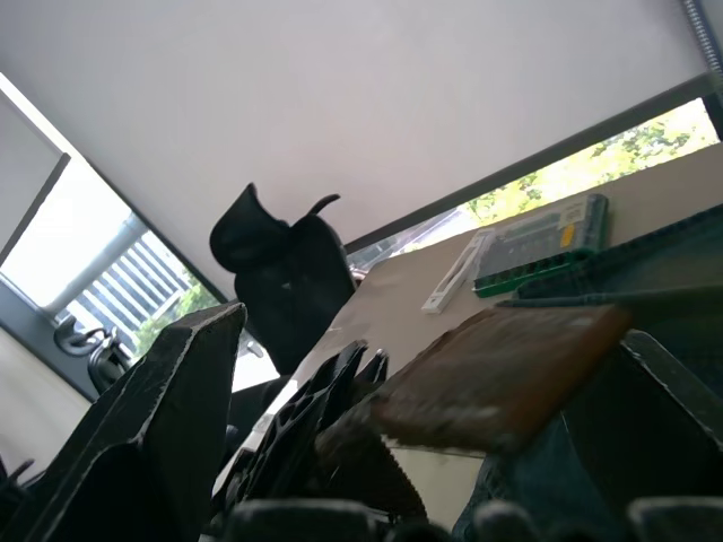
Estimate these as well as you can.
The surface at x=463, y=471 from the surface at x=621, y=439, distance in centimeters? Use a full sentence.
The surface at x=621, y=439 lies at a distance from the surface at x=463, y=471 of about 30.4 centimeters.

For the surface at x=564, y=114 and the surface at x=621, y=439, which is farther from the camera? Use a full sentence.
From the camera's viewpoint, the farther of the surface at x=564, y=114 and the surface at x=621, y=439 is the surface at x=564, y=114.

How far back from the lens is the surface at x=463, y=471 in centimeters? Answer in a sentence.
The distance between the camera and the surface at x=463, y=471 comes out to 34.9 centimeters.

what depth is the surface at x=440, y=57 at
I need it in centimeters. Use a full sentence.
In this image, the depth of the surface at x=440, y=57 is roughly 76.1 centimeters.

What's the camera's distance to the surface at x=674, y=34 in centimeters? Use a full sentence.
From the viewpoint of this photo, the surface at x=674, y=34 is 56.6 centimeters away.

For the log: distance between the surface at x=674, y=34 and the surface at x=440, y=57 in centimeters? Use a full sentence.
The surface at x=440, y=57 lies at a distance from the surface at x=674, y=34 of about 33.8 centimeters.

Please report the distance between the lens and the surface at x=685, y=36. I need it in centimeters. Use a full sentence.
From the viewpoint of this photo, the surface at x=685, y=36 is 56.0 centimeters away.

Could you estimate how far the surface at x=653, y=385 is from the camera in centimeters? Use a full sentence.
The photo places the surface at x=653, y=385 at a depth of 6.9 centimeters.

